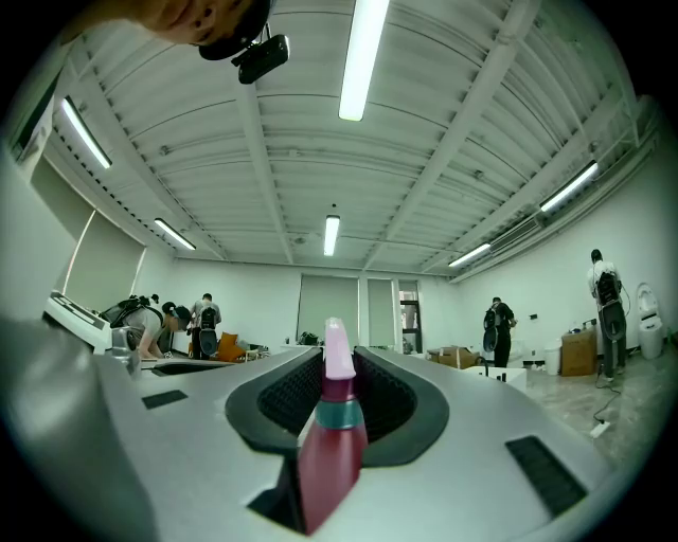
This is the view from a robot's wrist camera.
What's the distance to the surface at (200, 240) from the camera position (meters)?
2.84 m.

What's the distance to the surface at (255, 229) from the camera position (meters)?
2.85 m.

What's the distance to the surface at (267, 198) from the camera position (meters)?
1.89 m.

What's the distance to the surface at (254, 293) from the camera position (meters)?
3.81 m.

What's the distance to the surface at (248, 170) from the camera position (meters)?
1.67 m.

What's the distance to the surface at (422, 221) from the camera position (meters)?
2.58 m.

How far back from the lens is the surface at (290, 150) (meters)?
1.44 m.

